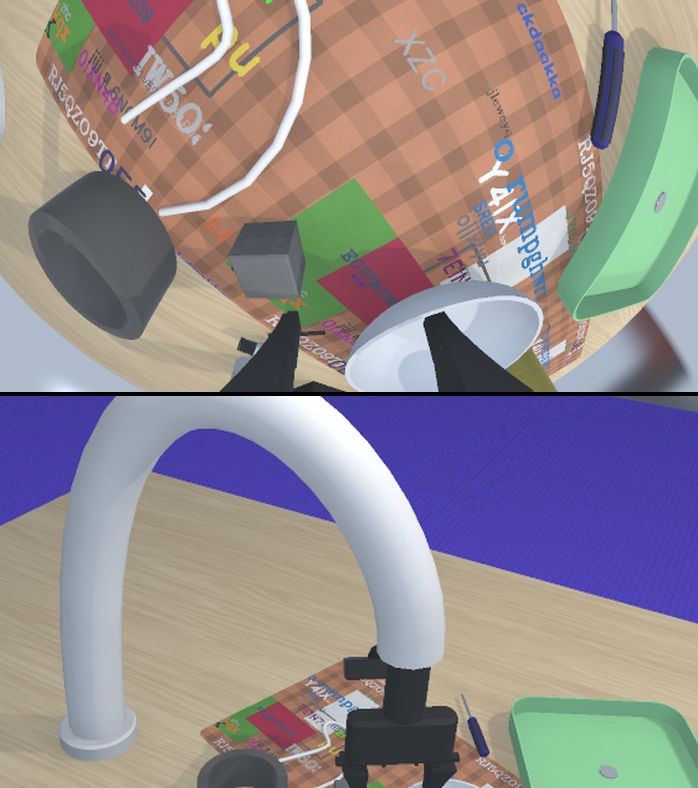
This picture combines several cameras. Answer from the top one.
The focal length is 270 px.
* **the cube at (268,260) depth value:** 104 mm
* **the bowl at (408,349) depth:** 177 mm
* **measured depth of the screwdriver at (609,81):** 83 mm
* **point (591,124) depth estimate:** 104 mm
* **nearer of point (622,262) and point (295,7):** point (295,7)
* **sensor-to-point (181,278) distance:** 149 mm
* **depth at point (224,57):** 92 mm
